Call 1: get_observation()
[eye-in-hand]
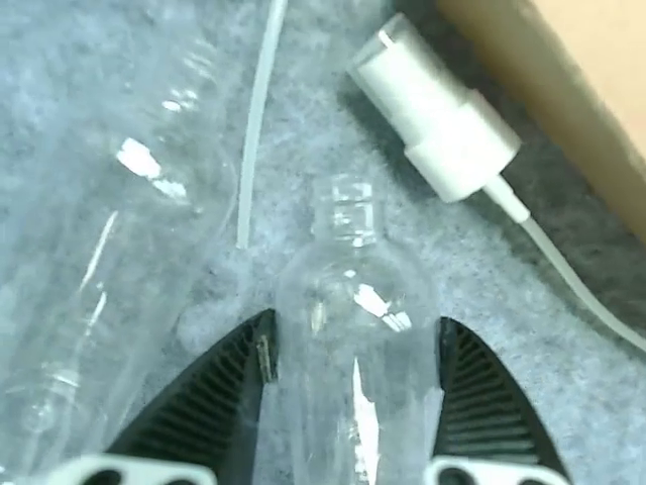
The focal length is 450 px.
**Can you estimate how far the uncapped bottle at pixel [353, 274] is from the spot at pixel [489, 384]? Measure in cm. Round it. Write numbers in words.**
four centimetres

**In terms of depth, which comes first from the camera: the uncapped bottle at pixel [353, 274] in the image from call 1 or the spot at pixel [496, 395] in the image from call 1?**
the spot at pixel [496, 395] in the image from call 1

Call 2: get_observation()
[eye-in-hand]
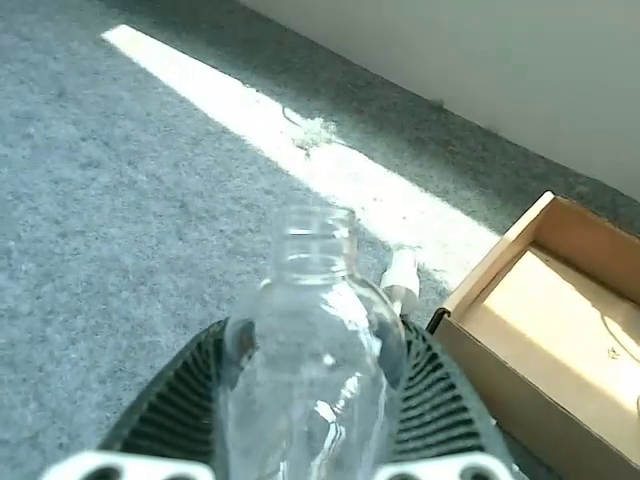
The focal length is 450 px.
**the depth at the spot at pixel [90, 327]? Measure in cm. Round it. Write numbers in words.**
twenty-two centimetres

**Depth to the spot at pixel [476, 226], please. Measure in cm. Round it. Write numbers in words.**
thirty-three centimetres

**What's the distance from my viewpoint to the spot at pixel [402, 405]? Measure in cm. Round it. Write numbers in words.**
nine centimetres

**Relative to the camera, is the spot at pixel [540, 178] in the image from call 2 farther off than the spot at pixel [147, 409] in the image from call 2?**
yes

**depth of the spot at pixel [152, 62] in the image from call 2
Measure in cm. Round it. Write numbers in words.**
forty-three centimetres

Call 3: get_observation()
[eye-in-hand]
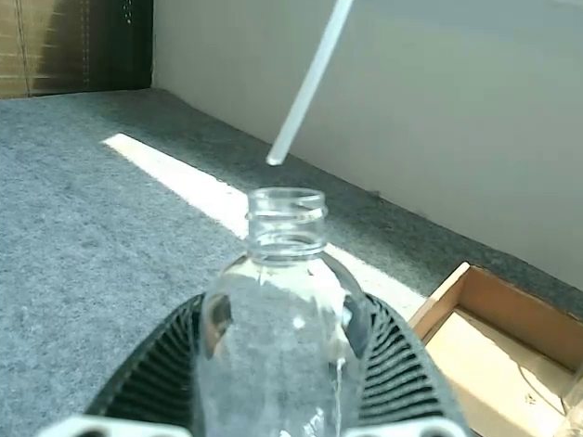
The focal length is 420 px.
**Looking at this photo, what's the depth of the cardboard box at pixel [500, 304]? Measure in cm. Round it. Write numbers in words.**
thirty-three centimetres

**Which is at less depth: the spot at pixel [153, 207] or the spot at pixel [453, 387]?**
the spot at pixel [453, 387]

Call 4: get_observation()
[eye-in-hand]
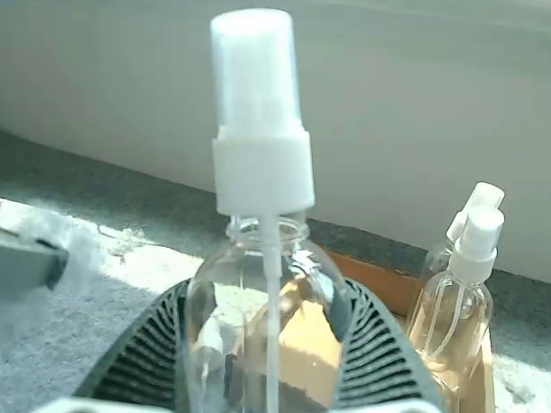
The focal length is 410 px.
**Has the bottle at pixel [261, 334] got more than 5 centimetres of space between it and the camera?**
yes

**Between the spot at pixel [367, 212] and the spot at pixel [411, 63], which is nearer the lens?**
the spot at pixel [411, 63]

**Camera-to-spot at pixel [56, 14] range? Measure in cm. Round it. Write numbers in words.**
fifty-four centimetres

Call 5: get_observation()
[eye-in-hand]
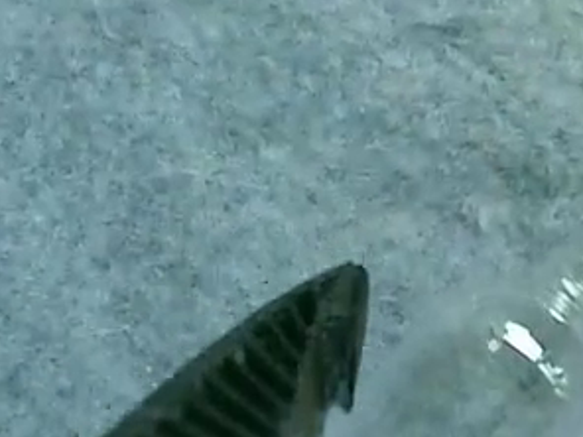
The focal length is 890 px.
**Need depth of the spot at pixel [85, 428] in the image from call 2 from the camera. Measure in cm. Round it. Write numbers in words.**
nineteen centimetres

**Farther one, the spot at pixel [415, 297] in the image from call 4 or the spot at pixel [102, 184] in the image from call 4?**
the spot at pixel [102, 184] in the image from call 4

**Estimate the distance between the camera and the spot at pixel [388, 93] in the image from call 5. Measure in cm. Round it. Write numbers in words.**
twenty-two centimetres

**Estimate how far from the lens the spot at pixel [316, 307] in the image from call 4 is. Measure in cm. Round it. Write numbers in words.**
ten centimetres

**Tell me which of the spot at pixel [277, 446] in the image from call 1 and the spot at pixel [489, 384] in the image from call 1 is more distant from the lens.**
the spot at pixel [277, 446] in the image from call 1

